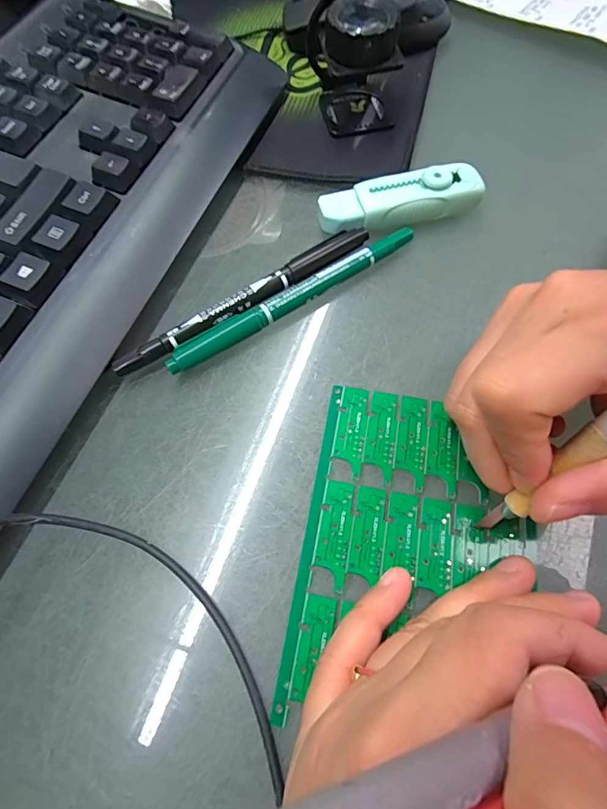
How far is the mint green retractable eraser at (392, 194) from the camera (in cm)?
22.8
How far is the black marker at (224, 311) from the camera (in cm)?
21.0
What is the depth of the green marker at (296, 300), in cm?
20.9
